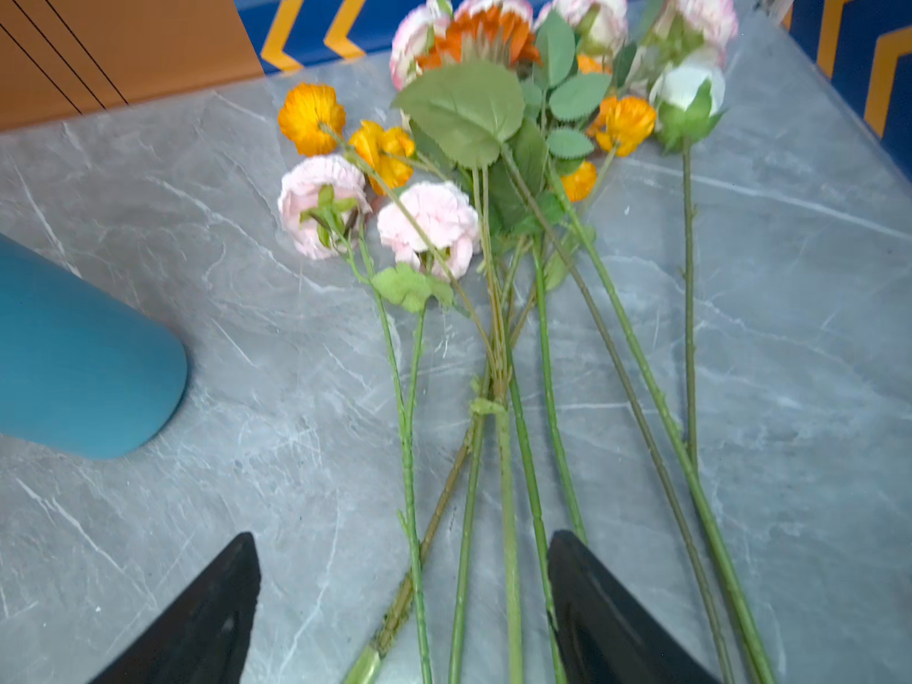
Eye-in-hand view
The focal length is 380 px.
<question>If the stem at pixel [687, 203] and the blue vase at pixel [3, 345] were packed into a tray keeping their left-to-right order from the photo, which end would the stem at pixel [687, 203] go in, right or left?
a. left
b. right</question>
<answer>b.</answer>
<question>Which direction, right or left, should a viewer glance to move from the stem at pixel [687, 203] over to the blue vase at pixel [3, 345] in this picture?
a. right
b. left</question>
<answer>b.</answer>
<question>Would a line sliding down from the top of the photo reach the stem at pixel [687, 203] before the blue vase at pixel [3, 345]?
a. no
b. yes</question>
<answer>b.</answer>
<question>In top-left-origin pixel coordinates, is the y of the stem at pixel [687, 203] minus the y of the blue vase at pixel [3, 345] positive or negative?
a. positive
b. negative</question>
<answer>b.</answer>
